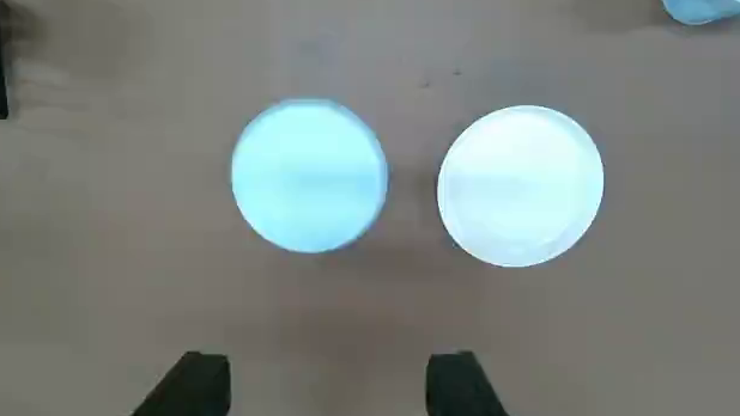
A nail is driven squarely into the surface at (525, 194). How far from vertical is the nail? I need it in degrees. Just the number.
0
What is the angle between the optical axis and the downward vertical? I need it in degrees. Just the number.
14
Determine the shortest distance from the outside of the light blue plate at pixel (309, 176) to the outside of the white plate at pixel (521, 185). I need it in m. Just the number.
0.058
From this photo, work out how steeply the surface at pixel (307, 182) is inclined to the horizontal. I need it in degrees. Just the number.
0
